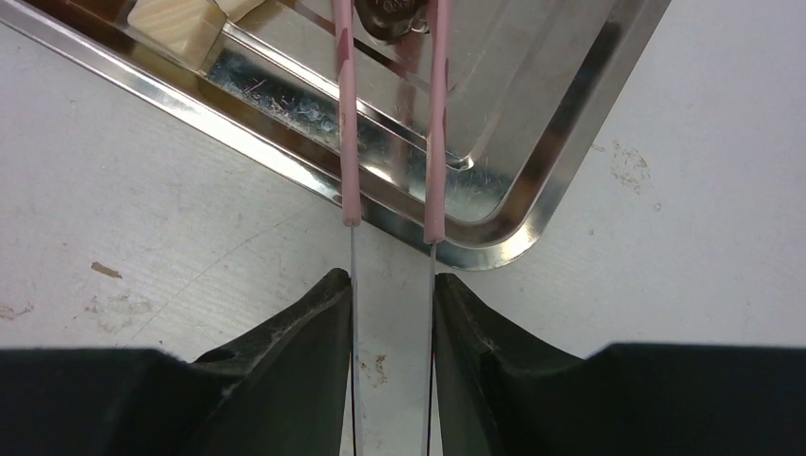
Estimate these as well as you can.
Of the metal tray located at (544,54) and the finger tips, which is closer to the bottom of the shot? the finger tips
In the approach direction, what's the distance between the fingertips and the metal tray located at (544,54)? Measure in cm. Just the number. 10.5
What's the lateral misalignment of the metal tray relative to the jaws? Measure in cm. right 7.1
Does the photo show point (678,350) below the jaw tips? yes
